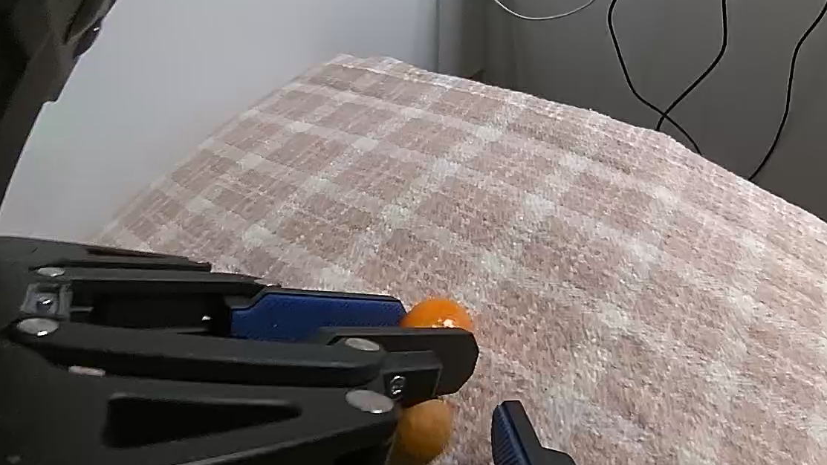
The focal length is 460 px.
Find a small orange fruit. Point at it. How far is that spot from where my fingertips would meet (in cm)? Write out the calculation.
Where the fingertips would meet: at (409, 420), depth ≈ 12.9 cm
Small orange fruit: at (433, 313), depth ≈ 14.1 cm
Ahead = object depth - fingertip depth = 14.1 - 12.9 = 1.2 cm
Right of the fingertips ≈ 0.8 cm
Down from the fingertips ≈ -3.1 cm
Distance = sqrt(ahead^2 + right^2 + down^2) = sqrt(1.2^2 + 0.8^2 + (-3.1)^2) = 3.4 cm
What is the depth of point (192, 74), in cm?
25.6
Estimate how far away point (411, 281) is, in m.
0.172
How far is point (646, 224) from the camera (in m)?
0.177
